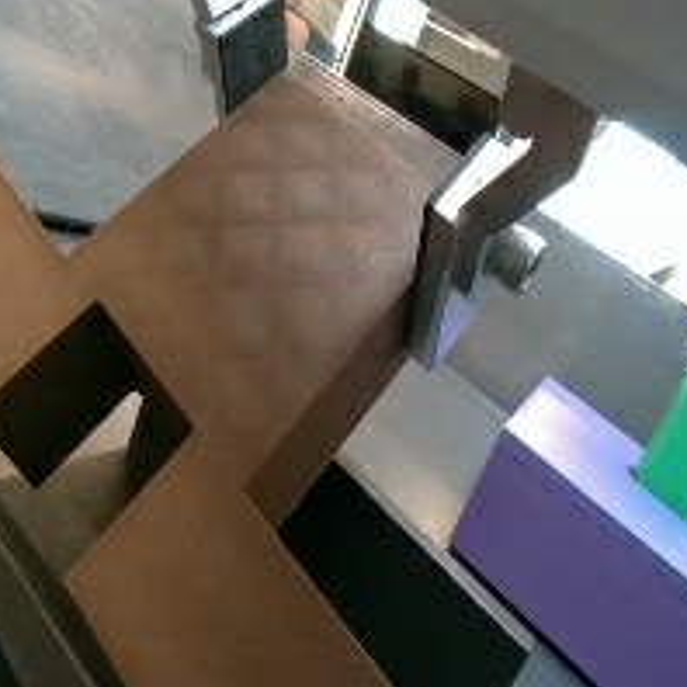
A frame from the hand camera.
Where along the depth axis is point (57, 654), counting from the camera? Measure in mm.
76 millimetres.
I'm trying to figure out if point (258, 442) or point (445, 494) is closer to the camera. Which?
Point (258, 442).
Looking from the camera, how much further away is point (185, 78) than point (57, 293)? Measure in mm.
304 millimetres.
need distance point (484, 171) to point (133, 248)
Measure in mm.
77 millimetres.
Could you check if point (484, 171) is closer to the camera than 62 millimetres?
Nope.
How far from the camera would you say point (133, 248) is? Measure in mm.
121 millimetres.
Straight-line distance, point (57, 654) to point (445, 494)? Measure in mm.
257 millimetres.
